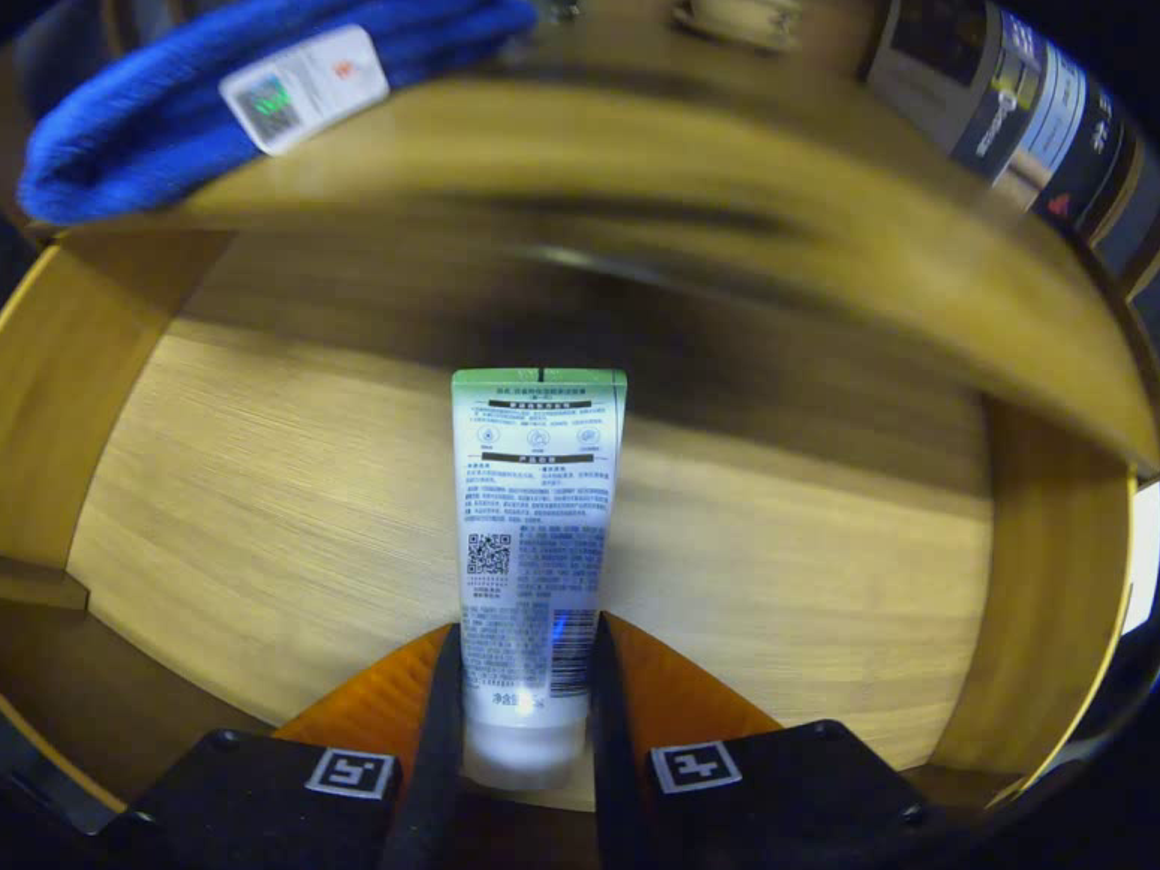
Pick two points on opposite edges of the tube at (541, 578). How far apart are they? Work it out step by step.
True span ≈ 3.3 cm
Opposite edges: (461, 578), (600, 578)
Span in the image = 600 − 461 = 139 px
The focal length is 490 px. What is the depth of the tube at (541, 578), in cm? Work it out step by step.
Distance from the camera = focal length × true span ÷ span in the image = 490 × 3.3 ÷ 139 = 11.6 cm
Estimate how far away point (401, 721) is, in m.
0.082
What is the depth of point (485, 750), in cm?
10.8
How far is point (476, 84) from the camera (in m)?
0.145
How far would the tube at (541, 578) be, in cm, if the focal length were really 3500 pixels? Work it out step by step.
Distance from the camera = focal length × true span ÷ span in the image = 3500 × 3.3 ÷ 139 = 83.1 cm
